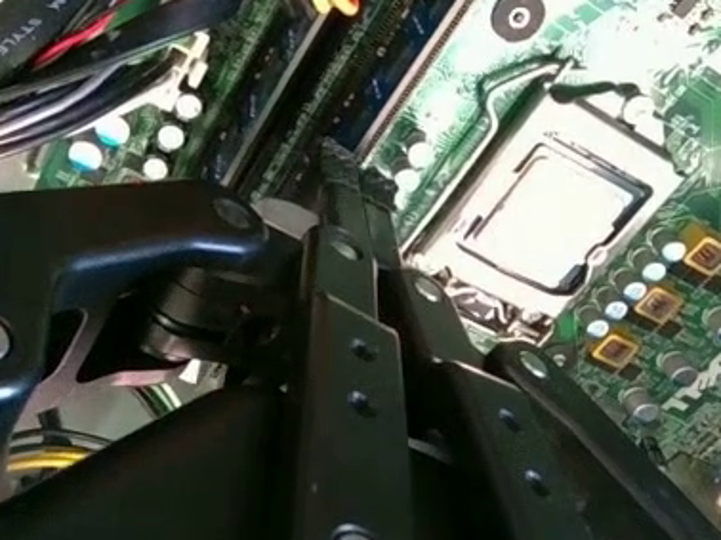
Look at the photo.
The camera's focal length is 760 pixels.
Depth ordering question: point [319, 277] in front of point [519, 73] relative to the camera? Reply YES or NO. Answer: YES
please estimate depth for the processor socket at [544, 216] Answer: 0.196 m
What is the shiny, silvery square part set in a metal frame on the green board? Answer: It is a processor in its socket.
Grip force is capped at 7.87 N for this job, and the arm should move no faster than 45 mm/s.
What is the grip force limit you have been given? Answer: 7.87 N
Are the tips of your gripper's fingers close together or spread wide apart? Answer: Close together
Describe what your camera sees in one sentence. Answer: A black gripper reaches over a green computer motherboard with a metal-framed processor socket, dark memory slots, and bundled cables.
